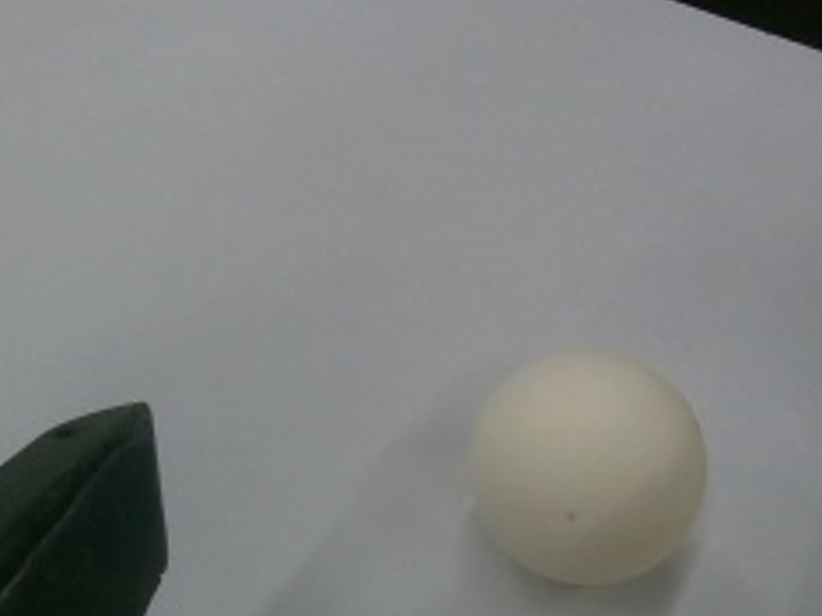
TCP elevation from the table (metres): 0.038
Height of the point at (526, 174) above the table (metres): 0.000
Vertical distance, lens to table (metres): 0.125
